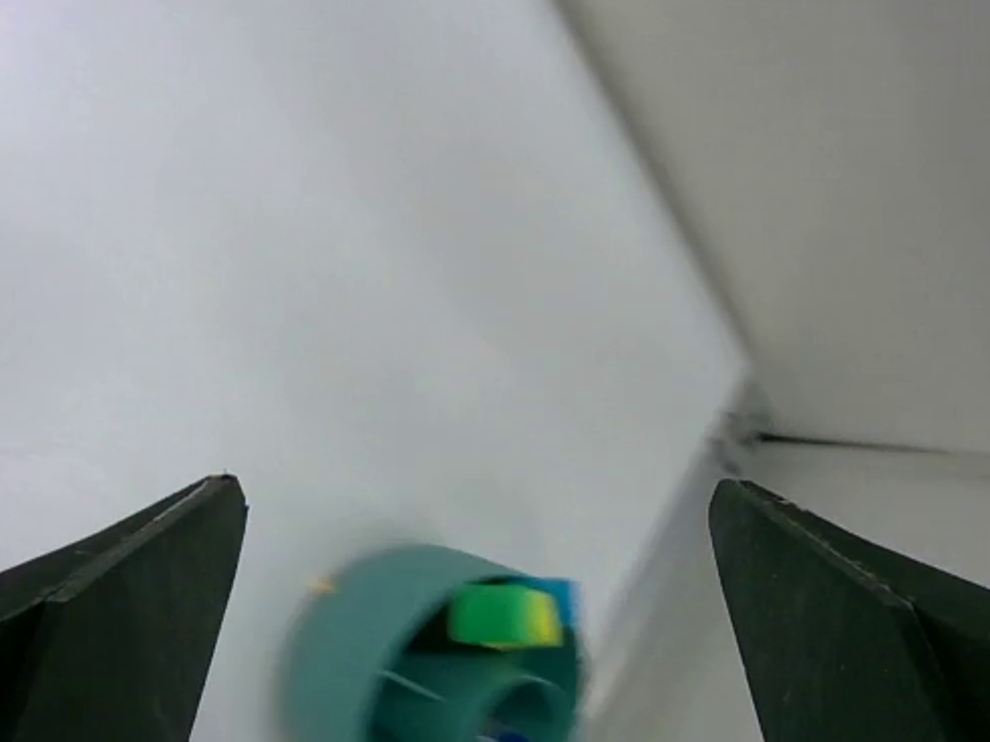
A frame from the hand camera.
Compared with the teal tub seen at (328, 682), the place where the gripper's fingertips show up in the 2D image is higher.
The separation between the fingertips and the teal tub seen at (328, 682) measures 27 centimeters.
